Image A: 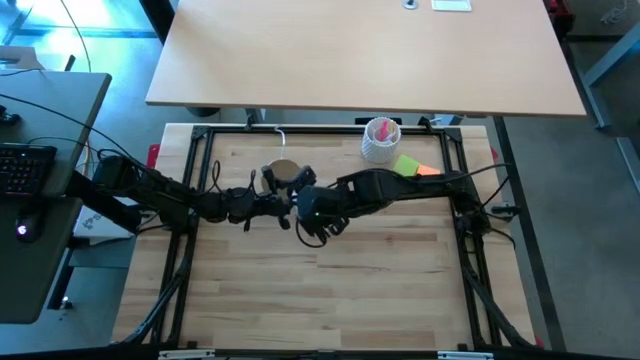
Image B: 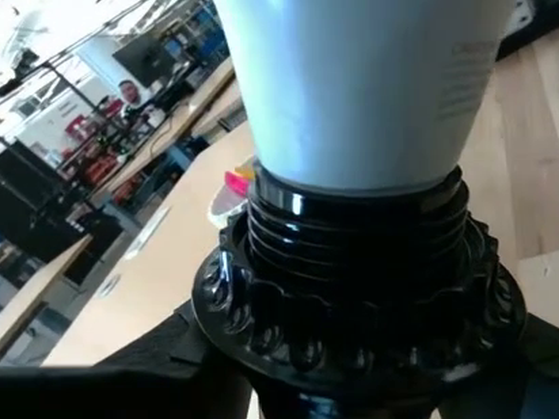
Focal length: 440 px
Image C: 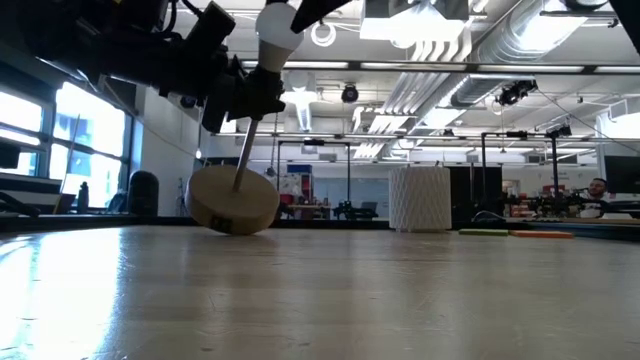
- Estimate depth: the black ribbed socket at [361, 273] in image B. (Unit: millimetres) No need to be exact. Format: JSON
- {"estimate_mm": 68}
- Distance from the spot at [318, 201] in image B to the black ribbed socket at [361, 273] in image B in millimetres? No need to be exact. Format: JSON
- {"estimate_mm": 13}
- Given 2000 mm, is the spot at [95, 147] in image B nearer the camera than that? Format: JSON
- {"estimate": false}
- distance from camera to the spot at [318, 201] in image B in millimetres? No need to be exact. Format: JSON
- {"estimate_mm": 69}
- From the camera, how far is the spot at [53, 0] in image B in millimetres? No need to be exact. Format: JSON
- {"estimate_mm": 4924}
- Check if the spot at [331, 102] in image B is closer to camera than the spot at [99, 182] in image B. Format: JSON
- {"estimate": true}
